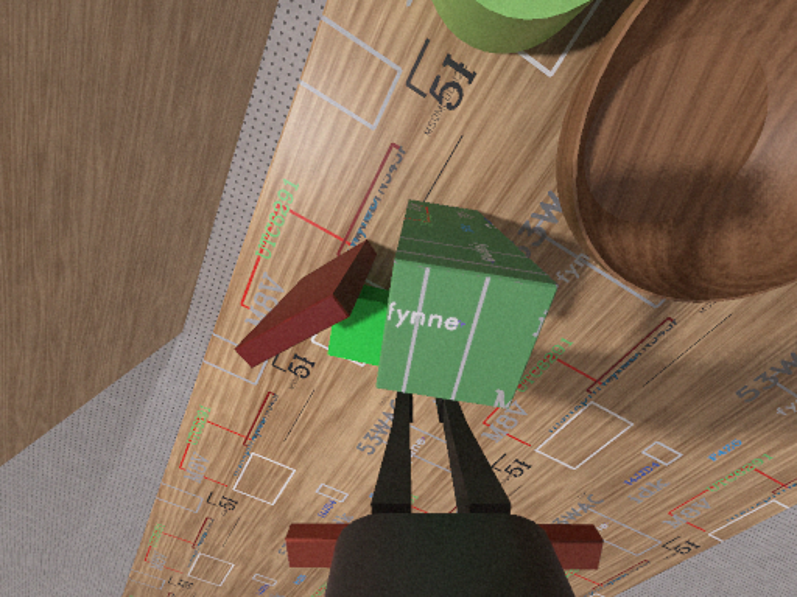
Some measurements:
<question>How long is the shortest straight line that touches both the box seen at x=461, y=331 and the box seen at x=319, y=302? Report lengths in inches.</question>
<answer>0.7 in</answer>
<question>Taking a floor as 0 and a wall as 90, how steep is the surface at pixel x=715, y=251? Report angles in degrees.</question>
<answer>57°</answer>
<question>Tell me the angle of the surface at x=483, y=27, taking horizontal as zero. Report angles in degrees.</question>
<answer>90°</answer>
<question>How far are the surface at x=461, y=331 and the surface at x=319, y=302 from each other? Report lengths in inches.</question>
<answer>2.7 in</answer>
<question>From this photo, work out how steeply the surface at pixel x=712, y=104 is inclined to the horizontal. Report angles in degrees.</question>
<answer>0°</answer>
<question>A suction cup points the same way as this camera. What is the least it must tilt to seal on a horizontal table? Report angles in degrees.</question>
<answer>25°</answer>
